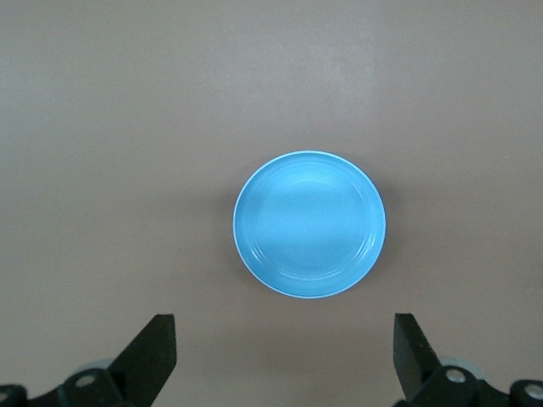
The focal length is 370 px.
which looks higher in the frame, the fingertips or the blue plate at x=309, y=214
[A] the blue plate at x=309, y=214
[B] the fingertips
[A] the blue plate at x=309, y=214
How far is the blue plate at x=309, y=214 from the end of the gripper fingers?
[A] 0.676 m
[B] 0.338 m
[B] 0.338 m
